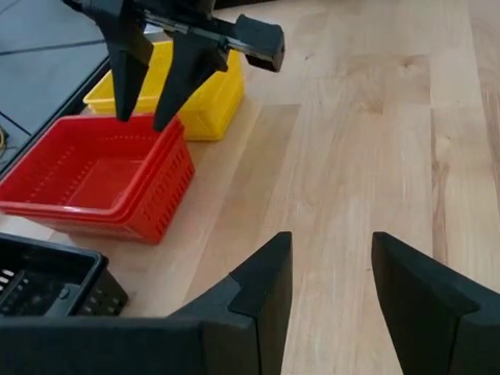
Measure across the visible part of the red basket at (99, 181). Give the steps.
Real size ≈ 15.8 cm
Opposite edges: (19, 162), (188, 184)
Size in the image = √((188 − 19)² + (184 − 162)²) = 170 px
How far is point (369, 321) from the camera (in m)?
0.22
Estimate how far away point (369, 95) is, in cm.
36.6
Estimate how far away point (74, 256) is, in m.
0.24
